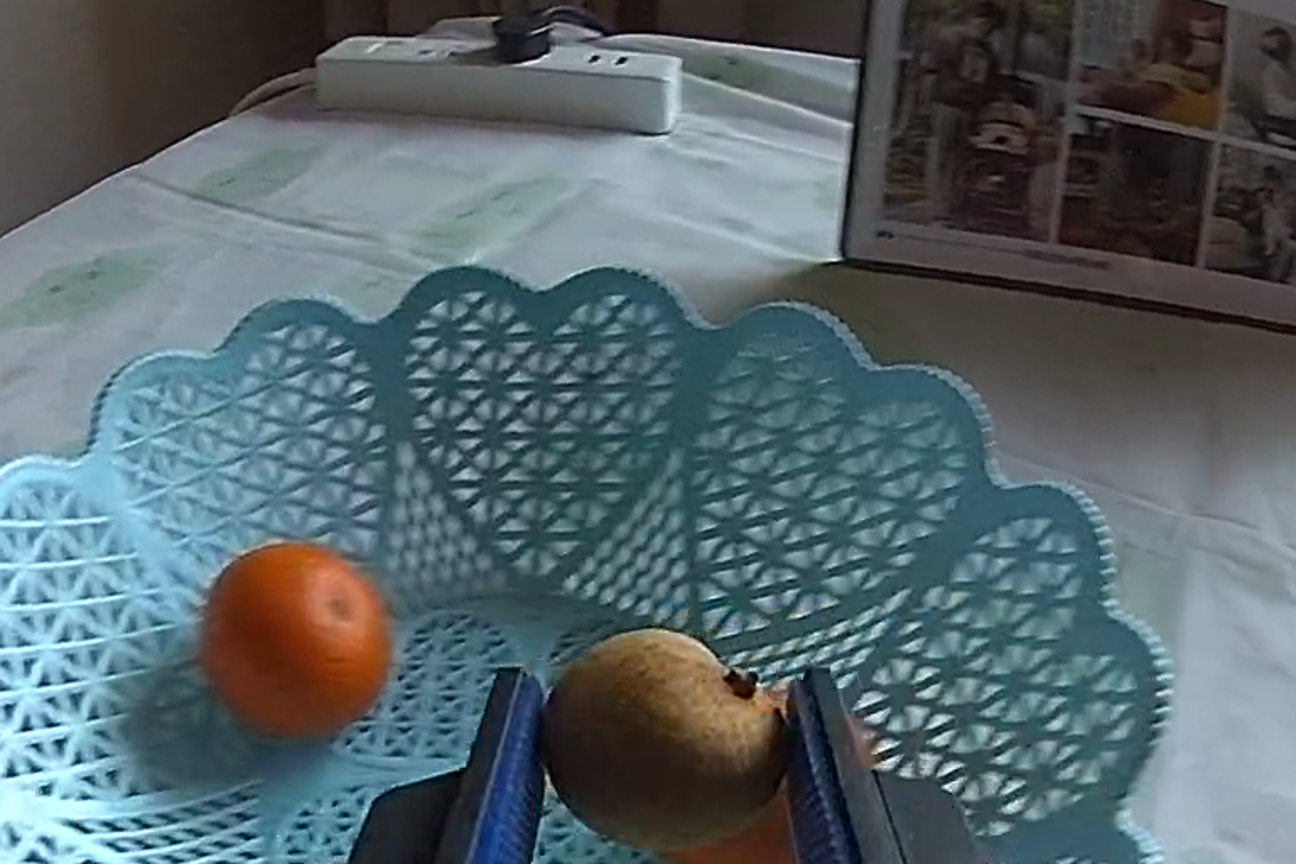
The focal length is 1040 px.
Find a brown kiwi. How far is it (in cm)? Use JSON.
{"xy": [662, 738], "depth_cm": 10.6}
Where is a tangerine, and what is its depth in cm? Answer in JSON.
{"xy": [296, 640], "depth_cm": 18.0}
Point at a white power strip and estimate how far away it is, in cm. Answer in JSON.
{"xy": [500, 83], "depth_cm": 48.3}
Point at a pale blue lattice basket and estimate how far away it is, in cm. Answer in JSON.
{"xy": [552, 350], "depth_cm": 24.9}
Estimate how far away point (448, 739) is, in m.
0.200
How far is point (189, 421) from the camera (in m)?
0.213
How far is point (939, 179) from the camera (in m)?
0.370
